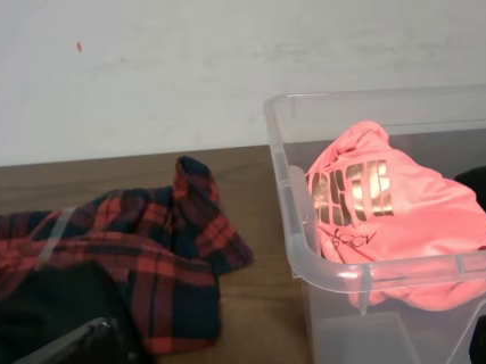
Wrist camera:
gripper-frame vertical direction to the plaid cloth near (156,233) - down
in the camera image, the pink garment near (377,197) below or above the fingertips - above
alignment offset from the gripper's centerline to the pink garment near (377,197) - 8 cm right, 7 cm down
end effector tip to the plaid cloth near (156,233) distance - 27 cm
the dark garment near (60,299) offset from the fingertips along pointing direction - 13 cm
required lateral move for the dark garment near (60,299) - left
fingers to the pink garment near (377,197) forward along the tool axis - 24 cm
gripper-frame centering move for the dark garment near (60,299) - 15 cm left, 10 cm down
